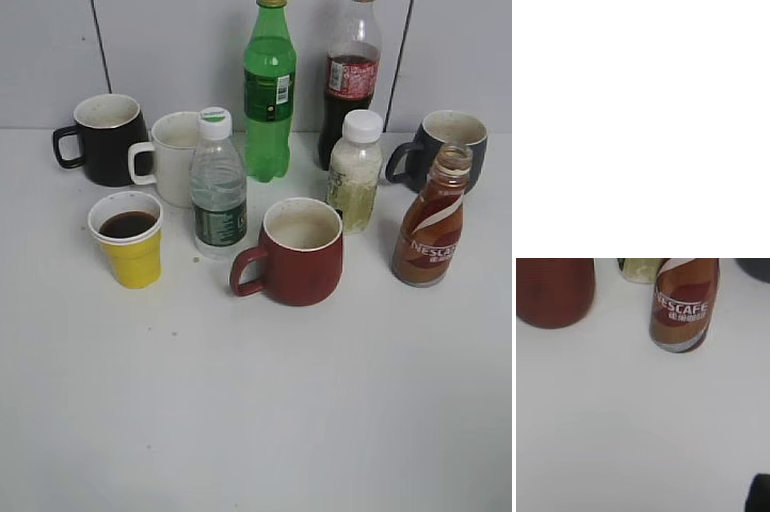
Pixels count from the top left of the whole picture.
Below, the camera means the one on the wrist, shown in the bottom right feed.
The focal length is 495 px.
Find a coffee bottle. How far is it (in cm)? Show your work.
Position in the image: (687, 285)
Endpoints: (661, 267), (718, 273)
Span in the image = √((718 - 661)² + (273 - 267)²) = 57 px
Actual span ≈ 4.9 cm
Distance from the camera = focal length × actual span / span in the image = 495 × 4.9 / 57 = 42.6 cm
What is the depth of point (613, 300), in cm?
51.8
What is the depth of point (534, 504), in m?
0.38
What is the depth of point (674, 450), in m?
0.41
